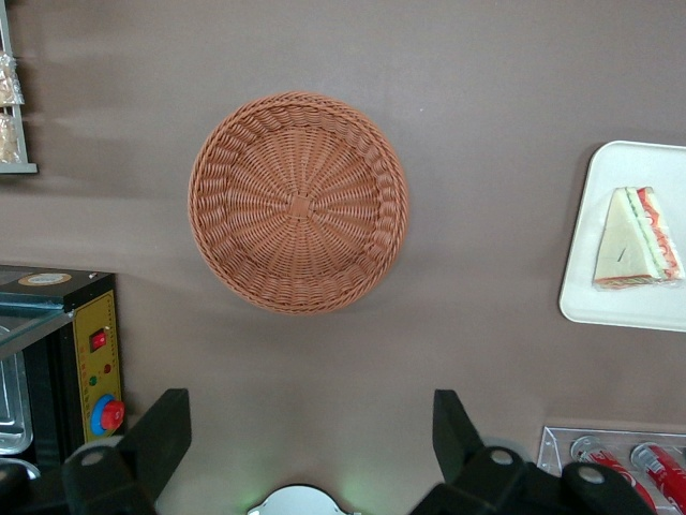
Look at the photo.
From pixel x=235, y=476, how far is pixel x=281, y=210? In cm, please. 47.3 cm.
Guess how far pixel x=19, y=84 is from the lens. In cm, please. 57.1 cm.
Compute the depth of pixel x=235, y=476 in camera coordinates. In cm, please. 71.7 cm.
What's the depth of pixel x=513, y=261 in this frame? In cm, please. 61.5 cm.
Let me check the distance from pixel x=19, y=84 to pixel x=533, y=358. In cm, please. 84.7 cm.
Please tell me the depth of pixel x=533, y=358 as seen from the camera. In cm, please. 65.2 cm.
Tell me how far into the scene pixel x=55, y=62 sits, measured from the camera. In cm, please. 56.4 cm.
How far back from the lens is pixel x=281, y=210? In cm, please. 59.3 cm.
